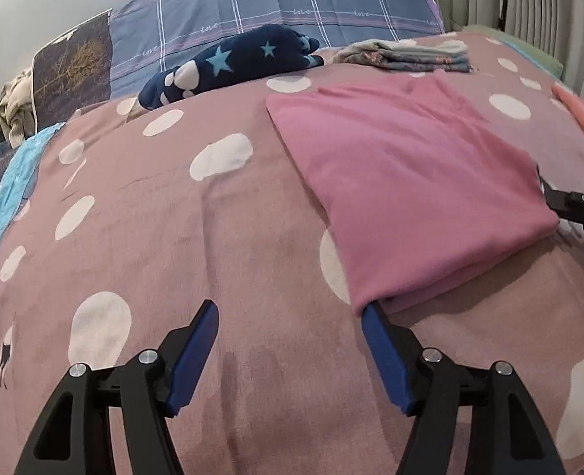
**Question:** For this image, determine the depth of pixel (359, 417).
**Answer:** 9.8 cm

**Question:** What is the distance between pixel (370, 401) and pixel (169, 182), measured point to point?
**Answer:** 23.7 cm

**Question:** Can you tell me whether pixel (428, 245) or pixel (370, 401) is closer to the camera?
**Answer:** Pixel (370, 401)

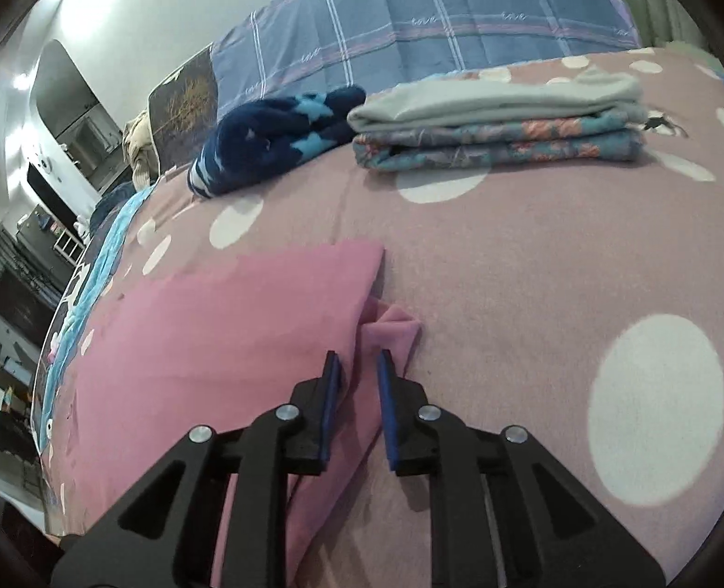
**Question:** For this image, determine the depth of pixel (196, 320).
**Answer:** 19.0 cm

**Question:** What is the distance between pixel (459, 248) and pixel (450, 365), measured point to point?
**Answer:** 5.8 cm

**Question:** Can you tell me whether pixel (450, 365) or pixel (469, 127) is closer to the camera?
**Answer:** Pixel (450, 365)

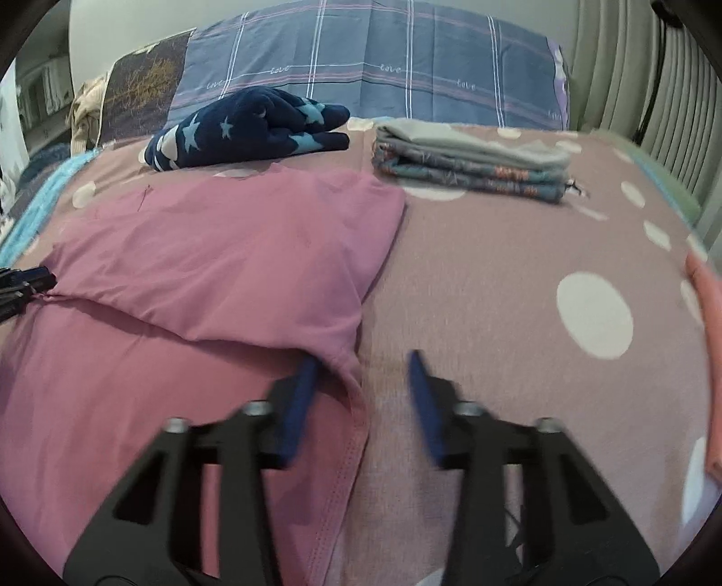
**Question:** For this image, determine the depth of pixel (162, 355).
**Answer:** 12.2 cm

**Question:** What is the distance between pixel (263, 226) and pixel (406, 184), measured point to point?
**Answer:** 13.3 cm

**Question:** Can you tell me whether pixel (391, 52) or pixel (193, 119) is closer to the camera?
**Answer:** Pixel (193, 119)

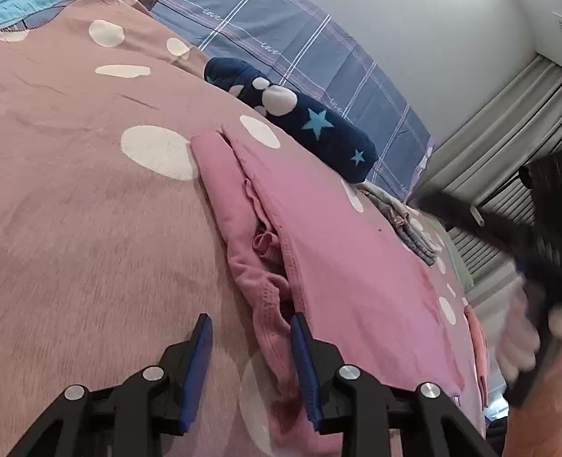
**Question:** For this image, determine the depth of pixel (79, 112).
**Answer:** 14.7 cm

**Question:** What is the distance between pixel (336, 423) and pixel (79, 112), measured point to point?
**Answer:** 23.1 cm

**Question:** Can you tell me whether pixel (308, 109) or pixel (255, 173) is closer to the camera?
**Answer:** Pixel (255, 173)

